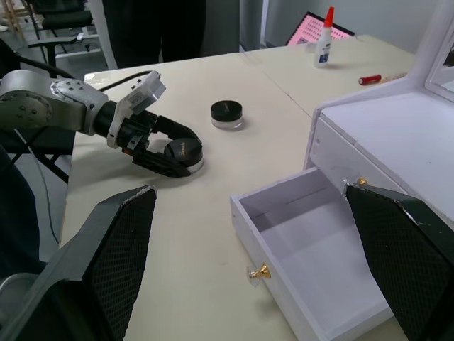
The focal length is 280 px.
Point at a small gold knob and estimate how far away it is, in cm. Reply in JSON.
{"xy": [257, 275], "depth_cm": 24.7}
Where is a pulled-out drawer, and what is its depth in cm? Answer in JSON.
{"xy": [295, 226], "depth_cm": 31.3}
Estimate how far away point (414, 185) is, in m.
0.196
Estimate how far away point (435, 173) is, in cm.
20.4
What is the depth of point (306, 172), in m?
0.301
